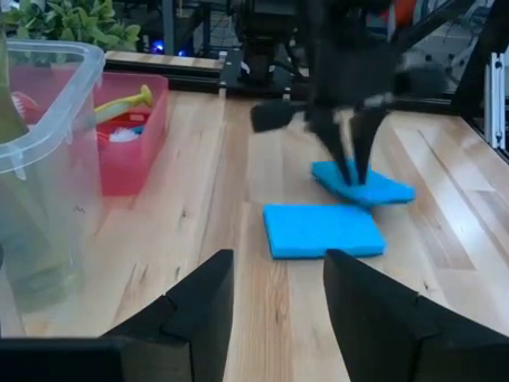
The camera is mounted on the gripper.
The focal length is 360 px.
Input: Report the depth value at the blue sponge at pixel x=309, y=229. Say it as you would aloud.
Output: thirty-four centimetres
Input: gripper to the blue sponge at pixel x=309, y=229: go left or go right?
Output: right
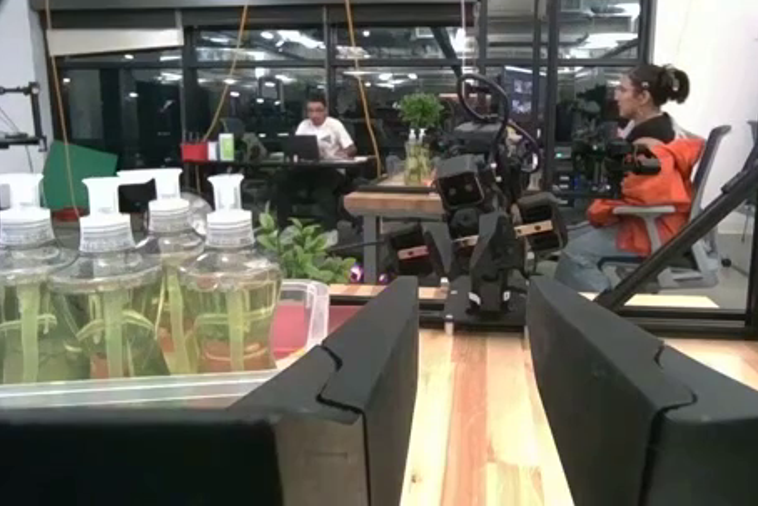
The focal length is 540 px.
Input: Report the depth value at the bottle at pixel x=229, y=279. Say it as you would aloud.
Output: thirty centimetres
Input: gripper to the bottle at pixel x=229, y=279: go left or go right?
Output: left
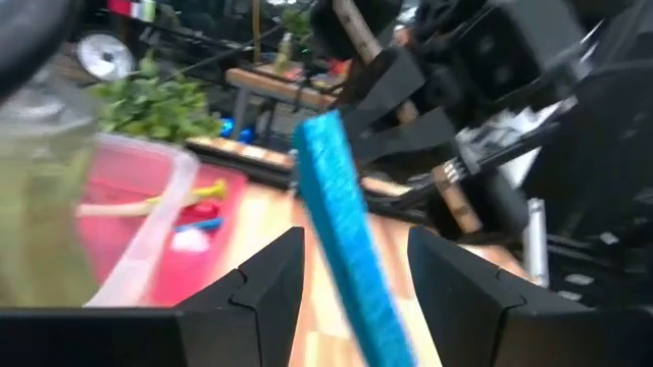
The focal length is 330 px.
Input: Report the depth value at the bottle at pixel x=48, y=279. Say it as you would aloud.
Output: fourteen centimetres
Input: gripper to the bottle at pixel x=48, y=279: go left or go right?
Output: left
